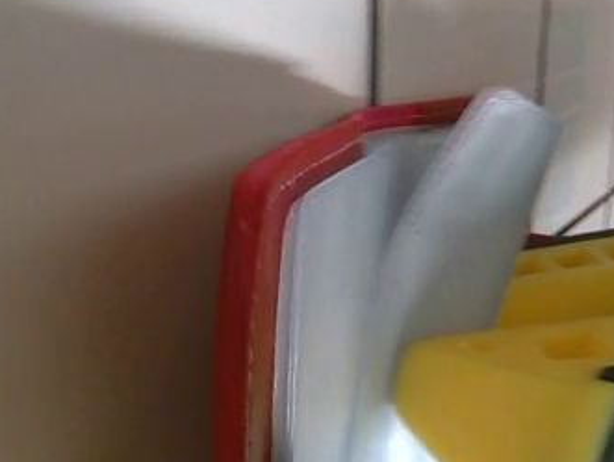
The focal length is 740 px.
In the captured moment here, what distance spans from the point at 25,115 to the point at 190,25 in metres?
0.03

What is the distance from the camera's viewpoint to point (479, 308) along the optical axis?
145 millimetres

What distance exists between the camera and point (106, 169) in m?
0.09

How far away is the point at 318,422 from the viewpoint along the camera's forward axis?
126mm

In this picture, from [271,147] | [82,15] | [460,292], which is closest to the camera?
[82,15]

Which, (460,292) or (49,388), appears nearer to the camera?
(49,388)

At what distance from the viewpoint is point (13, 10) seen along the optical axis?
0.08 m

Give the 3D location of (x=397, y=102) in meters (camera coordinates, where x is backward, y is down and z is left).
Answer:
(-0.154, -0.026, -0.019)

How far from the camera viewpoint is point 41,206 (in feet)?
0.28

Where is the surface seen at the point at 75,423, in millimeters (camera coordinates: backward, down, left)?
(-94, 25, 31)

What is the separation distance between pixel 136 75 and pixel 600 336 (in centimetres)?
8.8

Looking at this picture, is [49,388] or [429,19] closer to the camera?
[49,388]

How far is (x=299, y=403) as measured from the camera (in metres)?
0.12

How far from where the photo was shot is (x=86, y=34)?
0.09 metres

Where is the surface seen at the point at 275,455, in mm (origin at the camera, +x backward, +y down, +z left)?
(-90, 28, 4)

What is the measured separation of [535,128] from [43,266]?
91 millimetres

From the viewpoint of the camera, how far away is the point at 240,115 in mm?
113

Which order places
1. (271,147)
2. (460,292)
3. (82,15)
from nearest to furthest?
(82,15) → (271,147) → (460,292)

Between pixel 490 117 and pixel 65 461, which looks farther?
pixel 490 117

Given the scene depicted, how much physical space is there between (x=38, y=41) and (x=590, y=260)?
12.7cm

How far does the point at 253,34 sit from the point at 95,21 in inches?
1.21

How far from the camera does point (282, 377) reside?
0.322 ft

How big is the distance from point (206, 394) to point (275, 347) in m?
0.03
